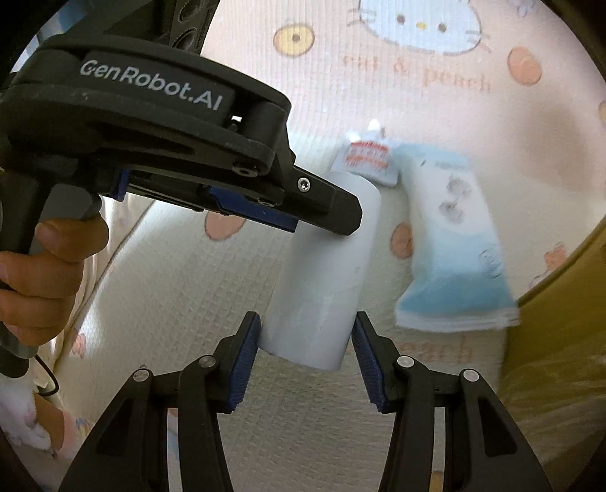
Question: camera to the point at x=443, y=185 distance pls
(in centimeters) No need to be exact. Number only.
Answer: 16

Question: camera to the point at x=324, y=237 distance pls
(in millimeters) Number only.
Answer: 105

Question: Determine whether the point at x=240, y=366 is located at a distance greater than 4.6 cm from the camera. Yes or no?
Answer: Yes.

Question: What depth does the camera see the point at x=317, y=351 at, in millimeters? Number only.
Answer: 96

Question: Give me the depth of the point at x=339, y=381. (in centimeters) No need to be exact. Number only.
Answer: 15

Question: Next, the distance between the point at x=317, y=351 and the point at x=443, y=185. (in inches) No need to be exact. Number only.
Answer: 6

